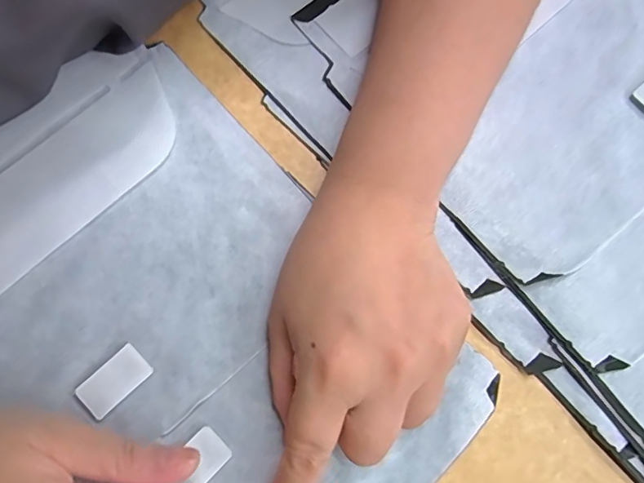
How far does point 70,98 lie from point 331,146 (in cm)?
14.2

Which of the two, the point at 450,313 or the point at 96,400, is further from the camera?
the point at 96,400

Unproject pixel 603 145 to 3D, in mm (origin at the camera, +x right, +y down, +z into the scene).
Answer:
(144, -49, 246)

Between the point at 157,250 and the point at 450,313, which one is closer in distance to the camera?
the point at 450,313

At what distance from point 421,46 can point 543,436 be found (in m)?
0.189

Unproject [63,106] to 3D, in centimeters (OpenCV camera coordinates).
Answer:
(-13.8, -7.2, 26.2)

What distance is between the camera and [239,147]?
25.7cm

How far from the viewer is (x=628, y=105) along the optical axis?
249mm

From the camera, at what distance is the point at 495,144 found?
9.93 inches

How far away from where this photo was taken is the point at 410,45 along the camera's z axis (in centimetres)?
20.8

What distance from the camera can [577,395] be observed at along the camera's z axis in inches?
9.09

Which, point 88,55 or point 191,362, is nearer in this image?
point 191,362

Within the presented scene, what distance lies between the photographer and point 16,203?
9.80 inches

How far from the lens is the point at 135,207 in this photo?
0.814 feet

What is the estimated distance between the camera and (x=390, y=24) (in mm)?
221

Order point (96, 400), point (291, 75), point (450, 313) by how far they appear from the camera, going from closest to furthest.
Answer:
point (450, 313)
point (96, 400)
point (291, 75)

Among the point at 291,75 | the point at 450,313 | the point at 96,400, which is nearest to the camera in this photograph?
the point at 450,313

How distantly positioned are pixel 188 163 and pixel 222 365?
0.342 feet

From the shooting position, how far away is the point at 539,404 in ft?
0.768

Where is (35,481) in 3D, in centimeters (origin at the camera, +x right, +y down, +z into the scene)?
(-10.1, 8.5, 17.3)

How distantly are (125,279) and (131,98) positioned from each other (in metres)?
0.097

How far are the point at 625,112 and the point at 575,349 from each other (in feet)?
0.412

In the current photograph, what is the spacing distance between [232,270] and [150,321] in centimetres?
4.6
